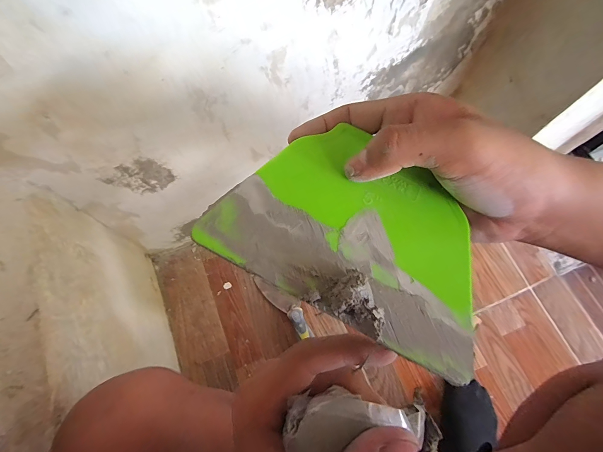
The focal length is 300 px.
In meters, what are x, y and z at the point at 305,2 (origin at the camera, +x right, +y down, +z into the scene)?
(0.004, -0.203, 0.277)

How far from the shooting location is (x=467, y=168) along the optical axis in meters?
0.134

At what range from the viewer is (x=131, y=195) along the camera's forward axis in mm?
439

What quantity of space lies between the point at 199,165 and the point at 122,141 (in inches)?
4.01

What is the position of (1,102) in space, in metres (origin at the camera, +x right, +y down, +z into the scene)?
(-0.252, -0.104, 0.255)

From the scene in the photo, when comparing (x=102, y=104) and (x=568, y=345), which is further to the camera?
(x=568, y=345)

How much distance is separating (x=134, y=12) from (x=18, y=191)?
23.8cm

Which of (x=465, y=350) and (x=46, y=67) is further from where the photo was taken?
(x=46, y=67)

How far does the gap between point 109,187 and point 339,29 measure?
0.344 meters

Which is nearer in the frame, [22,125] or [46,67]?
[46,67]

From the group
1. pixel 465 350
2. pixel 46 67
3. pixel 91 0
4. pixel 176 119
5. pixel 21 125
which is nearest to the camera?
pixel 465 350

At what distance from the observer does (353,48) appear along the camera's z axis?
34.7 cm

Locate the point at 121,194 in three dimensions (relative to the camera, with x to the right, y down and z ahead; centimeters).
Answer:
(-25.4, -4.4, 42.9)

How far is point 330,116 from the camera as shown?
7.12 inches

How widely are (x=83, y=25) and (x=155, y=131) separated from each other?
126 millimetres

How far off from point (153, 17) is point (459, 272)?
0.941 feet

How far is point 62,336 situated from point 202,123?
27.0 centimetres

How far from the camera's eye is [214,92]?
1.081 feet

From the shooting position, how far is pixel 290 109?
39.8cm

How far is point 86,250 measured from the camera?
0.407 m

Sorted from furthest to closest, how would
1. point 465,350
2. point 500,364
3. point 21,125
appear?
point 500,364
point 21,125
point 465,350

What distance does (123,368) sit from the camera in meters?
0.386

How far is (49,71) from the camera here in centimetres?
24.8
